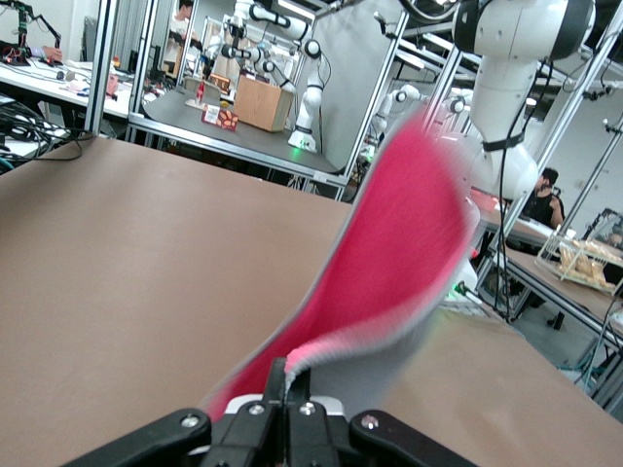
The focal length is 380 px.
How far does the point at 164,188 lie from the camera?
1045mm

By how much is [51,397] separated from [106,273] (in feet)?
0.821

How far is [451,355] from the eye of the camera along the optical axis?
0.732 metres

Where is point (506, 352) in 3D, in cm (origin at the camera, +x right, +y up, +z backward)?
(42.2, -25.3, -82.2)

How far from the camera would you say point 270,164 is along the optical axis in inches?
87.76

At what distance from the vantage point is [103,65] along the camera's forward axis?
133.0 cm

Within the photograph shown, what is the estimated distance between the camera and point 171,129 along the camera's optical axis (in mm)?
2057

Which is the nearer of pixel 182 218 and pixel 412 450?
pixel 412 450

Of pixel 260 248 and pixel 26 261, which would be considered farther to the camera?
pixel 260 248

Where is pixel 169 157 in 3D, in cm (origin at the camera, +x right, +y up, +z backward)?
(-52.8, 29.4, -137.1)

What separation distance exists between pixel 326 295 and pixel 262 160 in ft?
6.885

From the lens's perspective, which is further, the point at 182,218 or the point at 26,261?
the point at 182,218

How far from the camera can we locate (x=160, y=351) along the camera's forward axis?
1.584 feet

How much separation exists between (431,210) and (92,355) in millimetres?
438

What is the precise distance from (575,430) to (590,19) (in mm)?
695

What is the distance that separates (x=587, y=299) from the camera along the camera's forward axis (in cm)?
161.2

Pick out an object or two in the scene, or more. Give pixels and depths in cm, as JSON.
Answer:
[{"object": "cloth", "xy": [399, 244], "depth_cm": 18.3}]

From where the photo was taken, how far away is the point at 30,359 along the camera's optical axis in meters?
0.408
